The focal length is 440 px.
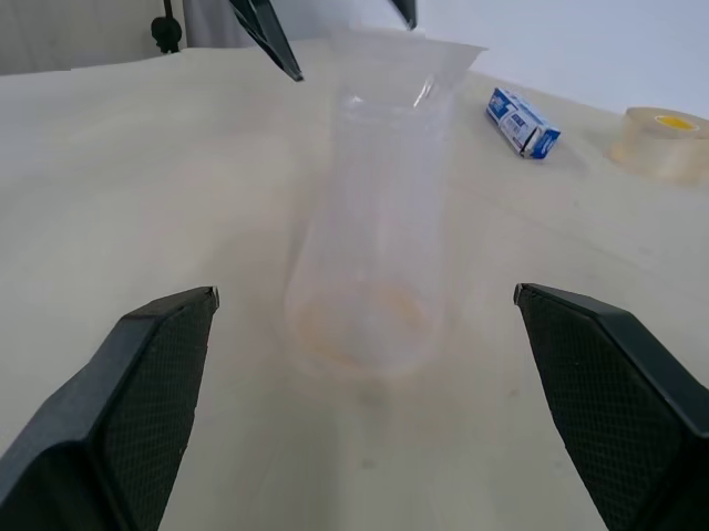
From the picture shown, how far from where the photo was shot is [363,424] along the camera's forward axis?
205 mm

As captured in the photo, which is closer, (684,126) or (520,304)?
(520,304)

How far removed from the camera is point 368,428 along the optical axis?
0.667 ft

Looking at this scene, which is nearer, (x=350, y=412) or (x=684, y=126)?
(x=350, y=412)

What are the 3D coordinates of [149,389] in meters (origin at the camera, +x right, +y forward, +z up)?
(-0.030, 0.066, -0.019)

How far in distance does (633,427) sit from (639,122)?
556 mm

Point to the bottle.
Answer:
[372,238]

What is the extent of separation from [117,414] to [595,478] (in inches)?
2.93

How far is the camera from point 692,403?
5.8 cm

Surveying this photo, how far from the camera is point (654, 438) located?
0.060 metres

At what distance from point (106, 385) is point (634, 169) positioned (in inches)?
23.25

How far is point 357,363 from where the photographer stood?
0.774 feet

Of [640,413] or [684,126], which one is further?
[684,126]

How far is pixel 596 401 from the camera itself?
0.071 m

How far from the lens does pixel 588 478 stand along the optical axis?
7.3 cm

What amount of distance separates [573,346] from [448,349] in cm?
17.5

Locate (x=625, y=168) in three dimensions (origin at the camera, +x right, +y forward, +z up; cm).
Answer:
(32.4, 50.5, 11.4)

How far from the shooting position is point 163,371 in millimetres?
71
